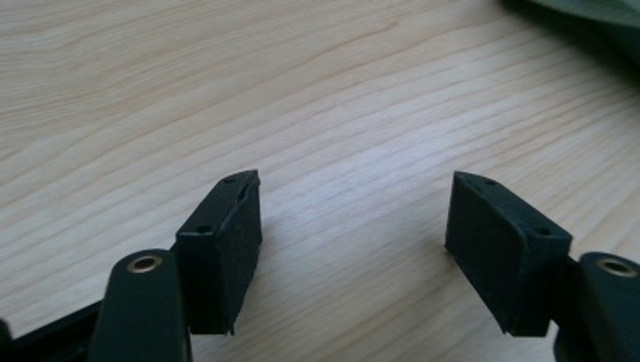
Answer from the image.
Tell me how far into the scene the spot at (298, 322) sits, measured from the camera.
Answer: approximately 9.7 centimeters
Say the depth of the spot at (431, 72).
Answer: approximately 14.7 centimeters
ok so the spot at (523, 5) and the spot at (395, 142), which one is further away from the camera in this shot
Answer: the spot at (523, 5)
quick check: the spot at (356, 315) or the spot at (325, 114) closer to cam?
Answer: the spot at (356, 315)
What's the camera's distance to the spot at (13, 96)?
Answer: approximately 13.3 centimeters
